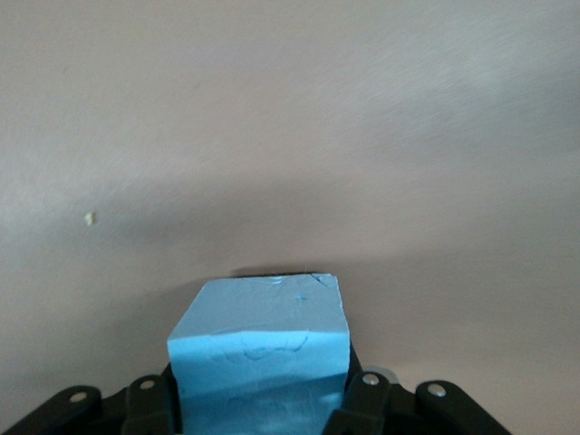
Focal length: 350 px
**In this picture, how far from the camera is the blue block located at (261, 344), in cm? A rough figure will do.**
About 12 centimeters.

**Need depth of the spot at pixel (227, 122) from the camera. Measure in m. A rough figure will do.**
About 0.17 meters.

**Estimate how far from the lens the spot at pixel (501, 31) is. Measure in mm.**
About 156 millimeters.

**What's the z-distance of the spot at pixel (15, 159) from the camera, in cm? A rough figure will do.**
About 17 centimeters.

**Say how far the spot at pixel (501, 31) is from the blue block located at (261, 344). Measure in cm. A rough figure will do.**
About 17 centimeters.

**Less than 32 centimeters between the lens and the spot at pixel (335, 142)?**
Yes.

